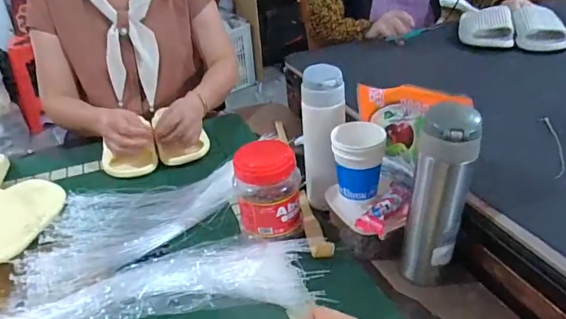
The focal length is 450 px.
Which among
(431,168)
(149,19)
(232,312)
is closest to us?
(431,168)

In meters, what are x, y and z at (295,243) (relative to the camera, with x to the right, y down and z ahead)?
(0.018, 0.119, 0.636)

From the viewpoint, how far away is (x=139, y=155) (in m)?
0.882

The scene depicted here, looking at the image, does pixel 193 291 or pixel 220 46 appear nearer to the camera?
pixel 193 291

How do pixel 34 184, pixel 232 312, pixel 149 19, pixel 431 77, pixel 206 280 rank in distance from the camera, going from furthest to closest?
pixel 431 77 → pixel 149 19 → pixel 34 184 → pixel 232 312 → pixel 206 280

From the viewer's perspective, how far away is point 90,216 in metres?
0.748

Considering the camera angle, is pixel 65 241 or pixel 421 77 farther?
pixel 421 77

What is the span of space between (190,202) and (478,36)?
2.603 feet

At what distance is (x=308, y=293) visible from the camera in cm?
56.7

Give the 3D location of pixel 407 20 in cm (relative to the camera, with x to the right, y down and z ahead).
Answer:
(30.9, -34.4, 111.3)

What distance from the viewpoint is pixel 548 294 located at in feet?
1.603

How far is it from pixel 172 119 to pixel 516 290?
662 millimetres

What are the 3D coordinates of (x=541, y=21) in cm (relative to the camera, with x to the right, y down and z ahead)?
(59.3, -31.7, 102.9)

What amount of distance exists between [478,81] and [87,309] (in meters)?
0.993

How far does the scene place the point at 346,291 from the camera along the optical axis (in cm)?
56.3

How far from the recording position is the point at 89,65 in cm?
105.9

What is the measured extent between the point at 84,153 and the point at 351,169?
690 millimetres

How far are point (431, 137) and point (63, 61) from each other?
91.2 cm

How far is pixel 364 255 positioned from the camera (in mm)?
637

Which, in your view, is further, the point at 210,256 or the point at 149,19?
the point at 149,19

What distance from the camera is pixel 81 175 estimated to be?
89.9cm

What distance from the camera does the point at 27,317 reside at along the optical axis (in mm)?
527

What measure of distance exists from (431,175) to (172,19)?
2.597 ft
